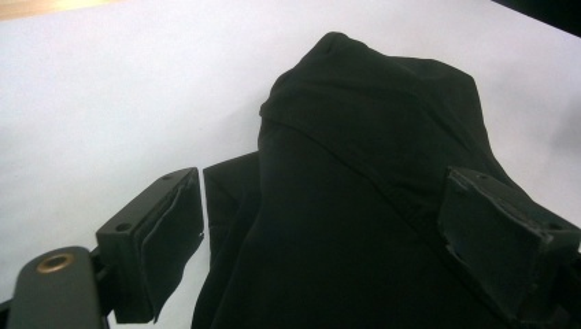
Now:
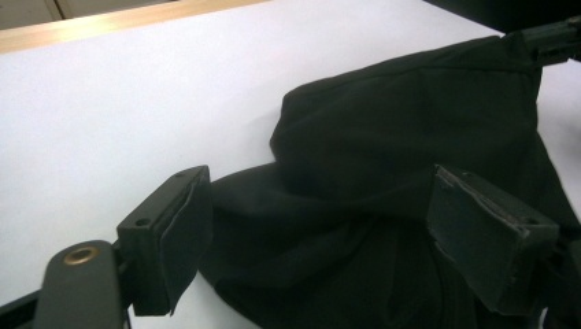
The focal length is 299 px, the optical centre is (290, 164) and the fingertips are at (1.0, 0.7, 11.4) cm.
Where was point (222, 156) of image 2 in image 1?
[230, 133]
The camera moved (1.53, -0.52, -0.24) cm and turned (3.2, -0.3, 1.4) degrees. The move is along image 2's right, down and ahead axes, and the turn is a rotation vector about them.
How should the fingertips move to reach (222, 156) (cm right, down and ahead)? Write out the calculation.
In image 1: (230, 133)
Lens distortion: small
With the camera's turn undone = (230, 133) rotated by (-3.2, 0.3, -1.4) degrees = (231, 151)
Disparity in x = 231 − 222 = 9 px, too small to triangulate
Estimated depth ≈ 21.3 cm
Right of the camera = (x − centre x) × depth / focal length = (222 − 290) × 21.3 / 299 = -4.8 cm
Down from the camera = (y − centre y) × depth / focal length = (156 − 164) × 21.3 / 299 = -0.6 cm
Offset = (right, down, depth) − fingertips = (-4.8, -0.6, 21.3) − (1.0, 0.7, 11.4) = (-5.8, -1.3, 9.9) cm
Between the fingers? no
